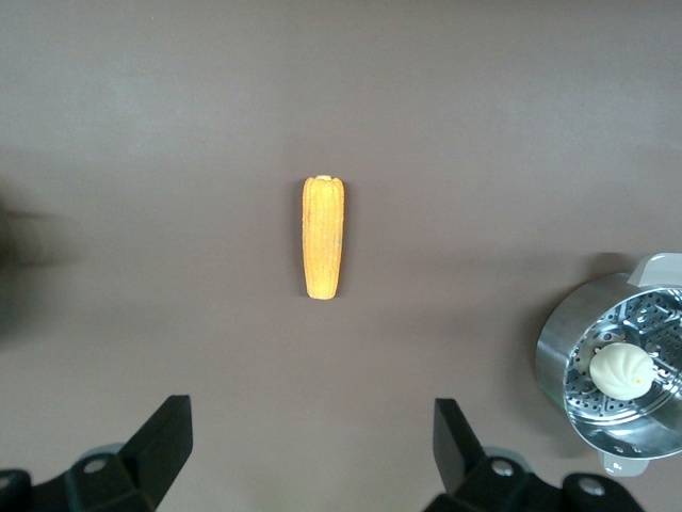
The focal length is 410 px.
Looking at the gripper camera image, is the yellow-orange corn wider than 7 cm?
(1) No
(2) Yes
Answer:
(1) No
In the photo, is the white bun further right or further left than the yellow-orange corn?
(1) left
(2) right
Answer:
(2) right
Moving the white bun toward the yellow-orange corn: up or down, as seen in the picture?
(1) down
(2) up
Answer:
(2) up
